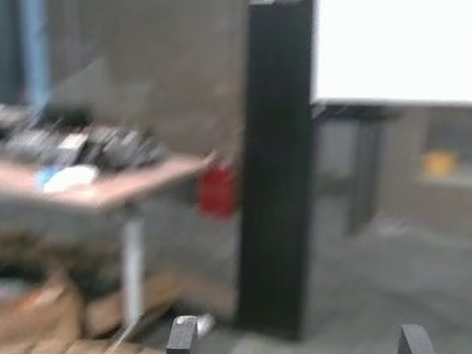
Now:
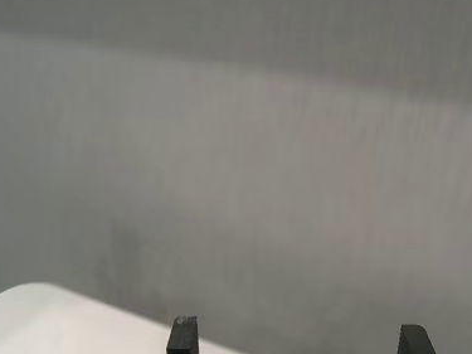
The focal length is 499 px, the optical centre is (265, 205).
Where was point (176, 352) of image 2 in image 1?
on the gripper
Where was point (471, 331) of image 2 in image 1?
out of view
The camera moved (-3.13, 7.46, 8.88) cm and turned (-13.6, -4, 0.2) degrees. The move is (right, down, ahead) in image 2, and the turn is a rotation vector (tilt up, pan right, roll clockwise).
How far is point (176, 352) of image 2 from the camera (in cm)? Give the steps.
Same point in image 1: it moves with the camera, so can't triangulate
Depth by eye ≈ 16.1 cm
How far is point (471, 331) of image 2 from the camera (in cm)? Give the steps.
Same point in image 1: out of view, so can't triangulate
Depth by eye ≈ 51.9 cm
